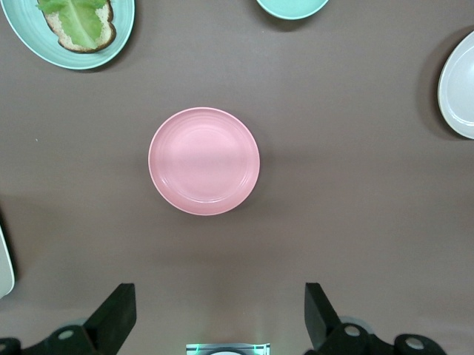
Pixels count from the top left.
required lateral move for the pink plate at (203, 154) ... left
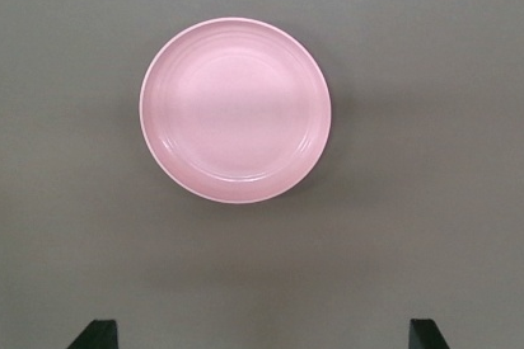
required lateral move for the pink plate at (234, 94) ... left
